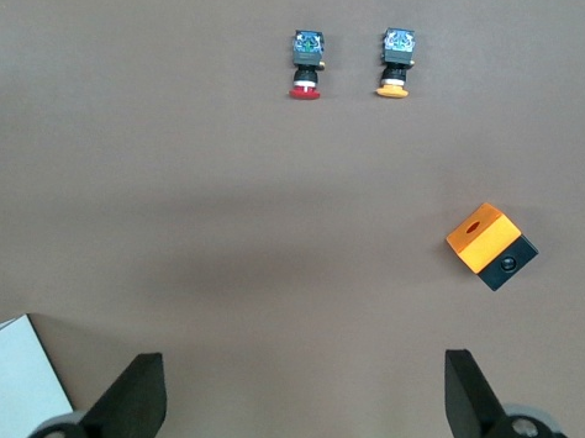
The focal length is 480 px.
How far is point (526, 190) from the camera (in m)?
0.618
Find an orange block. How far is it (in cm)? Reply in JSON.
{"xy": [485, 233], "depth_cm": 55.5}
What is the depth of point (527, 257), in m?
0.558
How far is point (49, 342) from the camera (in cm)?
66.7
